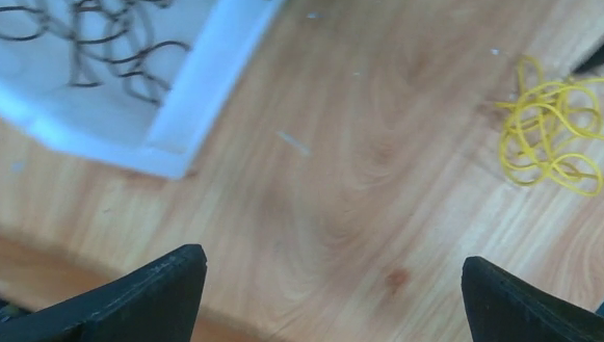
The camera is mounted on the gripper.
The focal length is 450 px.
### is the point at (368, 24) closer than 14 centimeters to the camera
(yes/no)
No

